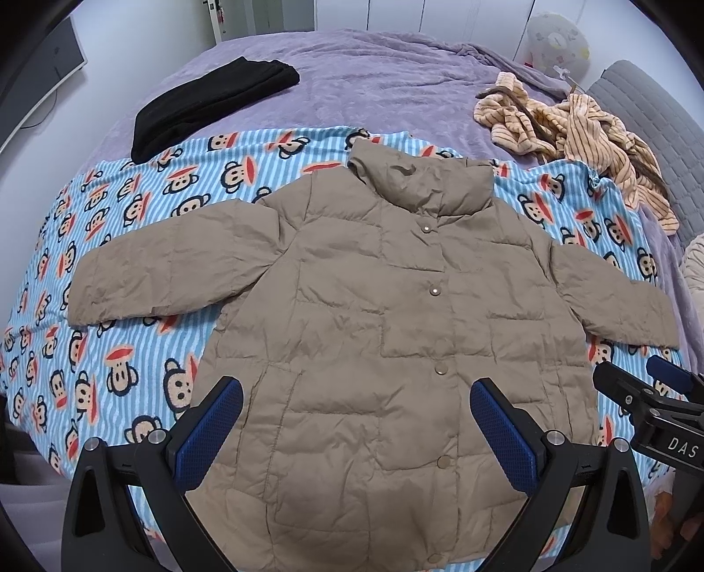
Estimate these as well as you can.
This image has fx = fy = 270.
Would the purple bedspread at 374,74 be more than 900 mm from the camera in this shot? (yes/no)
no
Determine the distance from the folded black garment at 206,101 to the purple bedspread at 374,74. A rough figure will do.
around 470 mm
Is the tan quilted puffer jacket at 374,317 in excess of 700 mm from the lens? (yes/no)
no
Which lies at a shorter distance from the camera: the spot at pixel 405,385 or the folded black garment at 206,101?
the spot at pixel 405,385
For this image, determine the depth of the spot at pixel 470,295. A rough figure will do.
around 337 mm
